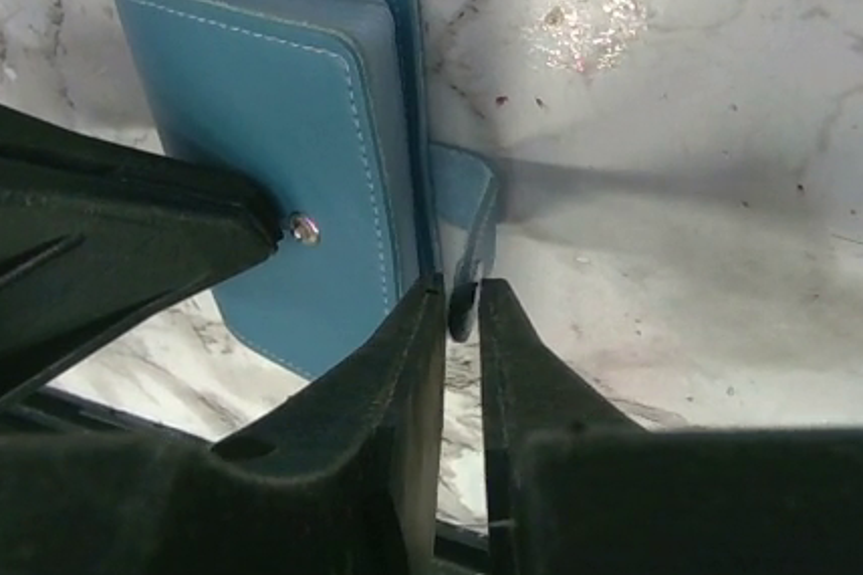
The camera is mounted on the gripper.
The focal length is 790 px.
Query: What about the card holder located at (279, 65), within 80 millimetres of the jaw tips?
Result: Yes.
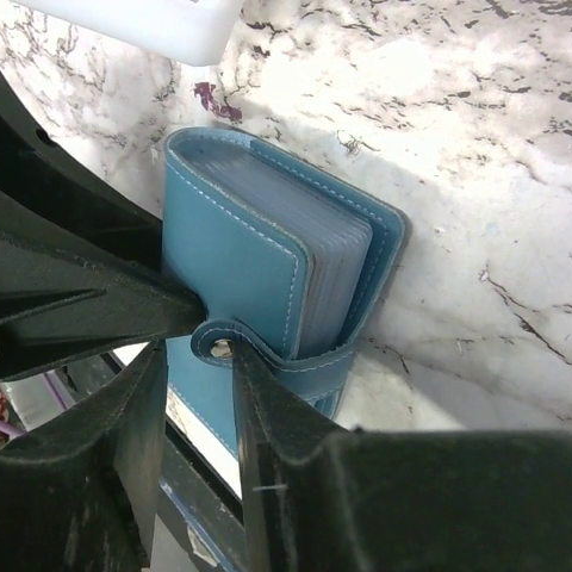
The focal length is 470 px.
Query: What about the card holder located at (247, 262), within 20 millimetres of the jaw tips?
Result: No.
